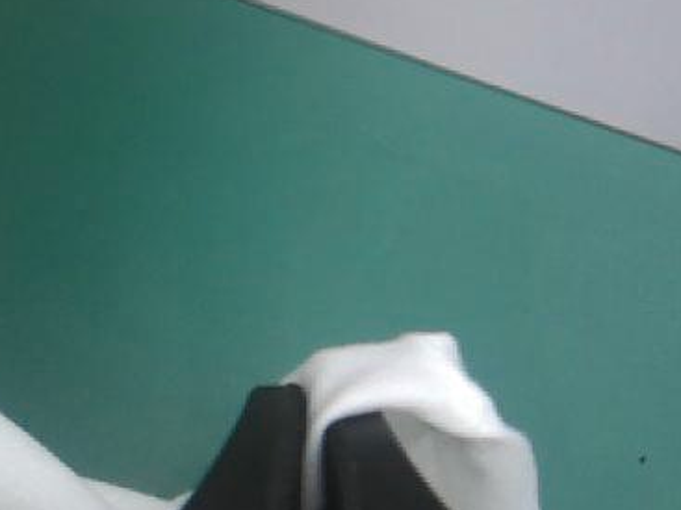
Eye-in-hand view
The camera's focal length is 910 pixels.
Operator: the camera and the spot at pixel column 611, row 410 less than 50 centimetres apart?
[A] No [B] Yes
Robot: B
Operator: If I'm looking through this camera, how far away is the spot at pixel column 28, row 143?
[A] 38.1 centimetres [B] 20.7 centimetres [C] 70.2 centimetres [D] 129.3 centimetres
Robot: A
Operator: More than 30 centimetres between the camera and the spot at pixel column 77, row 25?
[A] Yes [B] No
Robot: A
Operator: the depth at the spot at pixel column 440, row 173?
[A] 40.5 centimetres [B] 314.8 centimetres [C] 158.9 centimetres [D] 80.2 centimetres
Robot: A
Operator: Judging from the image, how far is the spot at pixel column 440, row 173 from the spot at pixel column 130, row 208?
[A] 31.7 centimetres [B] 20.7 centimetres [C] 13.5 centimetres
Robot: C
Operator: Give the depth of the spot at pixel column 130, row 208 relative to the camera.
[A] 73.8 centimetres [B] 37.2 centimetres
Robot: B
